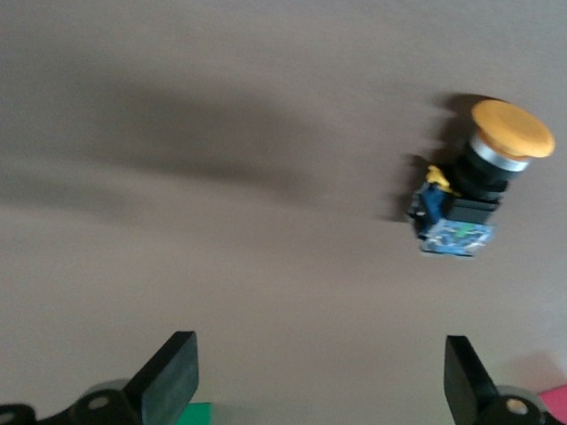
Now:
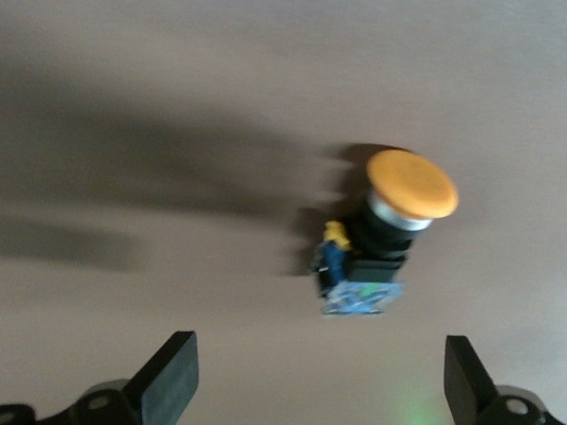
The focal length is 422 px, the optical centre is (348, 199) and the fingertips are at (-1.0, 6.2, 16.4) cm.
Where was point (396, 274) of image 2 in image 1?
[491, 217]
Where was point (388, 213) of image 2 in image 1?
[491, 153]
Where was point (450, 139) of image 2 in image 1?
[546, 91]
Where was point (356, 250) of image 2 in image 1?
[455, 192]
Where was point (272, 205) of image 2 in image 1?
[380, 150]
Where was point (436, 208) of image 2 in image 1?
[536, 148]
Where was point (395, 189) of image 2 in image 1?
[498, 130]
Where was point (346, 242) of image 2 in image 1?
[447, 184]
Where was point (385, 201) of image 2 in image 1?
[488, 141]
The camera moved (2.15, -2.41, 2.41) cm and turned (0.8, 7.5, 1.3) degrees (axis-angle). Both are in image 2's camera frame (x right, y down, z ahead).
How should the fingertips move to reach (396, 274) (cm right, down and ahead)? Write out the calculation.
In image 1: (491, 217)
Lens distortion: small
With the camera's turn undone = (491, 217) rotated by (-0.8, -7.5, -1.3) degrees = (432, 220)
Shift in y = 220 − 274 = -54 px
Pixels from centre = 220 − 199 = 21 px
Depth = (focal length × move down − pixels from centre × move ahead) / shift = (422 × (-2.41) − 21 × 2.41) / (-54) = (-1017.02 − 50.61) / (-54) = -1067.63 / (-54) = 19.8 cm
Right of the camera = (x − centre x) × depth / focal length = (396 − 348) × 19.8 / 422 = 2.3 cm
Down from the camera = (y − centre y) × depth / focal length = (274 − 199) × 19.8 / 422 = 3.5 cm
From the fingertips = (right, down, depth) − fingertips = (2.3, 3.5, 19.8) − (-1.0, 6.2, 16.4) = (3.3, -2.7, 3.4) cm
Between the fingers? no
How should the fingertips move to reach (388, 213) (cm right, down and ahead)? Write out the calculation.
In image 1: (491, 153)
Lens distortion: small
With the camera's turn undone = (491, 153) rotated by (-0.8, -7.5, -1.3) degrees = (431, 158)
Shift in y = 158 − 213 = -55 px
Pixels from centre = 158 − 199 = -41 px
Depth = (focal length × move down − pixels from centre × move ahead) / shift = (422 × (-2.41) − (-41) × 2.41) / (-55) = (-1017.02 − (-98.81)) / (-55) = -918.21 / (-55) = 16.7 cm
Right of the camera = (x − centre x) × depth / focal length = (388 − 348) × 16.7 / 422 = 1.6 cm
Down from the camera = (y − centre y) × depth / focal length = (213 − 199) × 16.7 / 422 = 0.6 cm
From the fingertips = (right, down, depth) − fingertips = (1.6, 0.6, 16.7) − (-1.0, 6.2, 16.4) = (2.6, -5.6, 0.3) cm
Between the fingers? no
